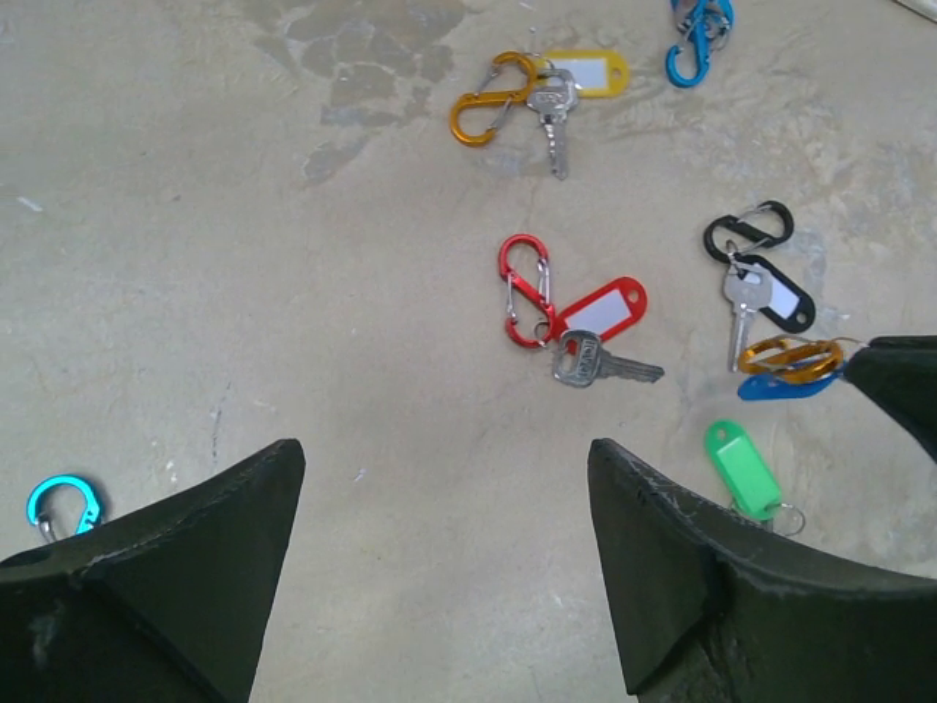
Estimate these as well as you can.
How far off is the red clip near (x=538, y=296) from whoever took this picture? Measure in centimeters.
Around 25.0 cm.
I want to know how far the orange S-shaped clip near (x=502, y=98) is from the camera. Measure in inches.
Looks like 10.2 in.
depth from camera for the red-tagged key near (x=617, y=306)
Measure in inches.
Depth: 10.2 in.
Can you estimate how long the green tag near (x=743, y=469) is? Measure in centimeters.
About 4.9 cm, I think.
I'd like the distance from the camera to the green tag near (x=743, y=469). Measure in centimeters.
26.0 cm or so.
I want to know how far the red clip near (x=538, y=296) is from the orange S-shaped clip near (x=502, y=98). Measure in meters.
Roughly 0.093 m in a straight line.
